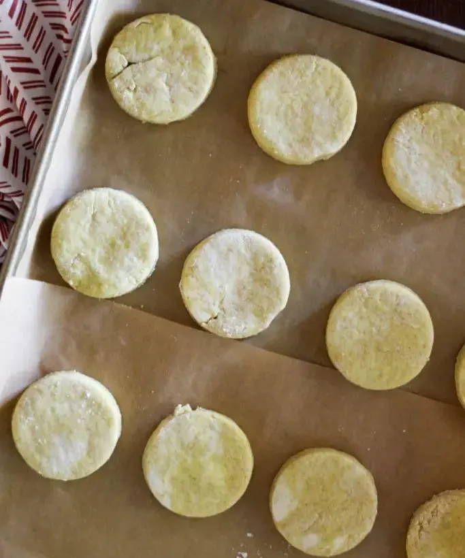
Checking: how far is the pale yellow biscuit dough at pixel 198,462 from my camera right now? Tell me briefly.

21.6 inches or so.

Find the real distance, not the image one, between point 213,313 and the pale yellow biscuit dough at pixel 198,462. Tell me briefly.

It comes to 3.4 inches.

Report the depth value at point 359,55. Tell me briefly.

Somewhere near 21.7 inches.

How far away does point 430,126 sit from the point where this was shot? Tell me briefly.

21.6 inches from the camera.

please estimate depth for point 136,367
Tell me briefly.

The depth is 21.7 inches.

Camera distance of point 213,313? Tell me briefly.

Its depth is about 21.5 inches.

